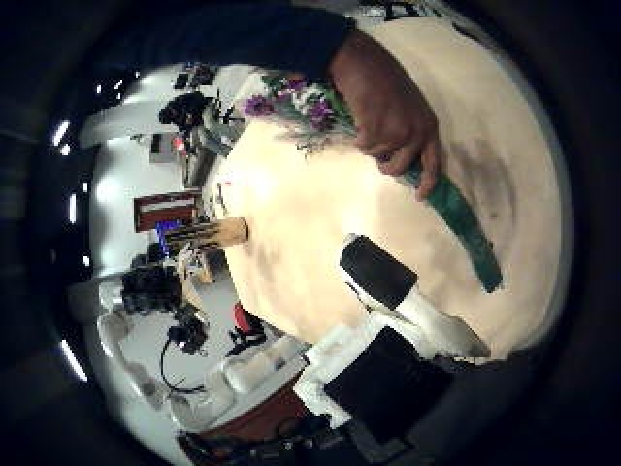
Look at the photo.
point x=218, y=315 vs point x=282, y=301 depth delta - 150.9 cm
